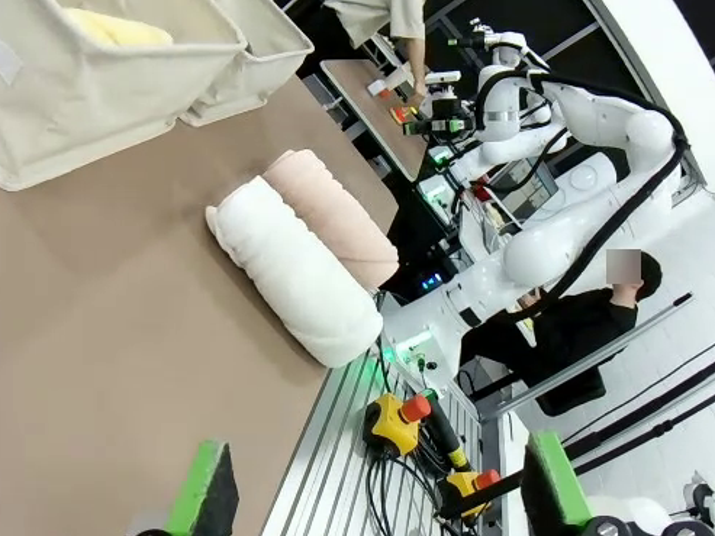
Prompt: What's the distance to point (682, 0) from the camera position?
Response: Approximately 362.6 centimetres.

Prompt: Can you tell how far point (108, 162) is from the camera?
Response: It's roughly 44.4 centimetres from the lens.

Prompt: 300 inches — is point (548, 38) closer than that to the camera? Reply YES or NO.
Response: YES

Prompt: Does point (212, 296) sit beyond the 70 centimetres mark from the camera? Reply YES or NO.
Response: NO

